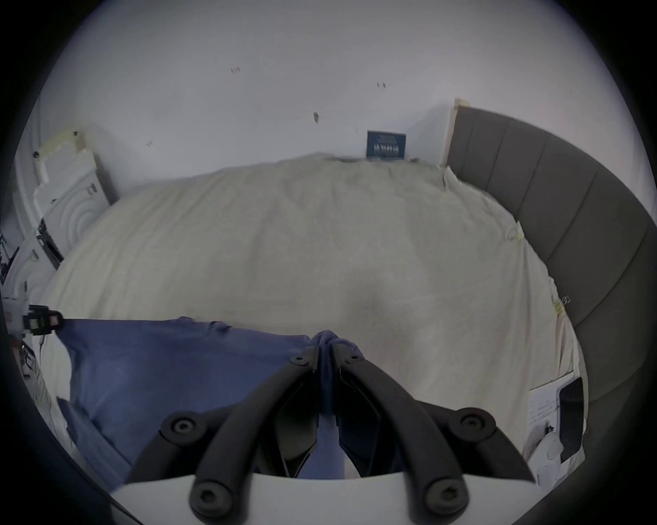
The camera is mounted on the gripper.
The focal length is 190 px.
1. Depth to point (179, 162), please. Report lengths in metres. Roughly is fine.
Point (179, 162) is at a depth of 0.77 m.
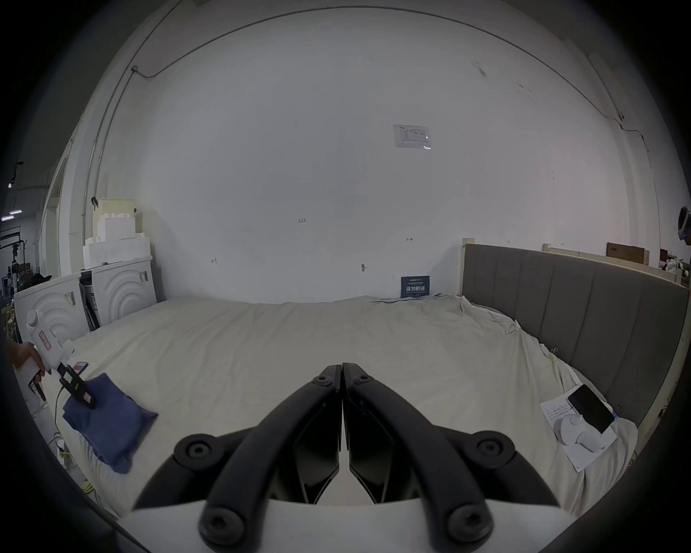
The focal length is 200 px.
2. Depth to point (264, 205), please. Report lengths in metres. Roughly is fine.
Point (264, 205) is at a depth of 1.12 m.
